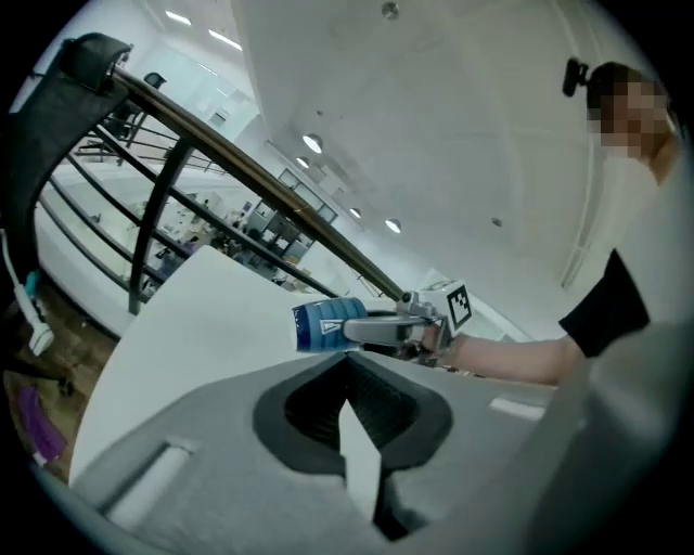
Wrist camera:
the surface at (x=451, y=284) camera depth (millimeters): 227
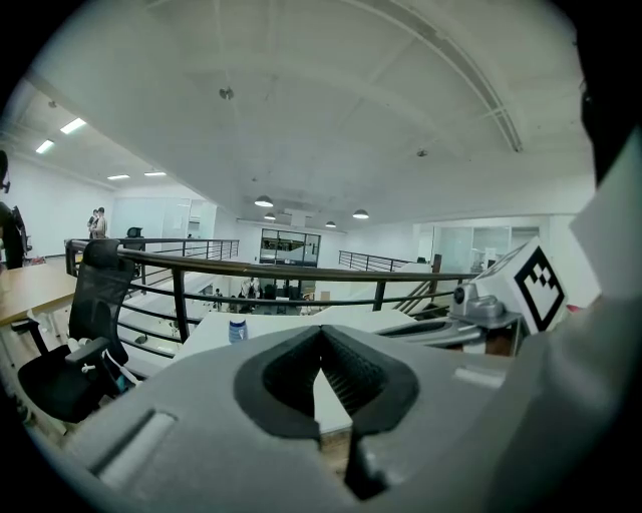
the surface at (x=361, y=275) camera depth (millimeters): 1055
